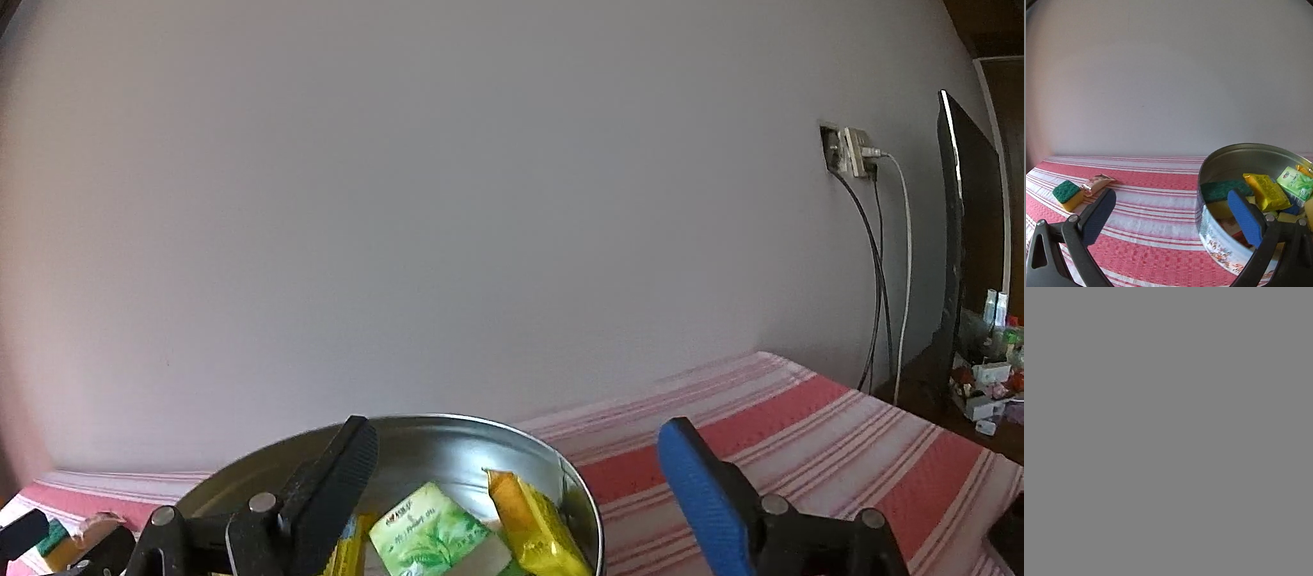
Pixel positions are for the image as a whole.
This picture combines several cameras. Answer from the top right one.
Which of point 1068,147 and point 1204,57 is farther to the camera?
point 1068,147

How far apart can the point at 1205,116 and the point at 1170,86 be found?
112mm

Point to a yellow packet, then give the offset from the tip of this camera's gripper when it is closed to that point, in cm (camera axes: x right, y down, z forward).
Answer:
(1267, 194), offset (13.8, 3.0, 2.0)

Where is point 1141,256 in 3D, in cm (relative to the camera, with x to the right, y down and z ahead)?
(-4.1, 15.7, 14.1)

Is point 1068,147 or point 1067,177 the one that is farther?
point 1068,147

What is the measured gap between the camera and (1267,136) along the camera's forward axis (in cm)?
32.1

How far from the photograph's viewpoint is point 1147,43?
0.851 feet

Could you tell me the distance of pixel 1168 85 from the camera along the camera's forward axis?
0.303 meters

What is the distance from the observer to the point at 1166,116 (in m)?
0.335

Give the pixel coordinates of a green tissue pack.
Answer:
[1296, 183]

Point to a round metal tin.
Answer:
(1221,240)

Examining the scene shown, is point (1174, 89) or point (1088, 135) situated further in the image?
point (1088, 135)

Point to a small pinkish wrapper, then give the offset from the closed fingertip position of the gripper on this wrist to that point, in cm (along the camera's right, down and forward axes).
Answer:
(1097,182), offset (-15.4, 3.8, 12.2)

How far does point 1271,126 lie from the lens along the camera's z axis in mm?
307

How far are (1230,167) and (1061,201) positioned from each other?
33.5 centimetres

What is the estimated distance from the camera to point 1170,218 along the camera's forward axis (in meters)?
0.205

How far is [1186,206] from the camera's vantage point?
0.227 m

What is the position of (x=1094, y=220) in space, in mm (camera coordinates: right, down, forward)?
(-49, 49, 68)

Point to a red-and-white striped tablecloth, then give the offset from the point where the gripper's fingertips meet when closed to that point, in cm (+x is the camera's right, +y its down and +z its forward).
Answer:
(1142,220), offset (-5.0, 8.8, 7.2)

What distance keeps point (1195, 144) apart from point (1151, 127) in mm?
124

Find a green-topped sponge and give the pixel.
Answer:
(1219, 191)

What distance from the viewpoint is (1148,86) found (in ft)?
1.009

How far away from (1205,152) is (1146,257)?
11.56 inches
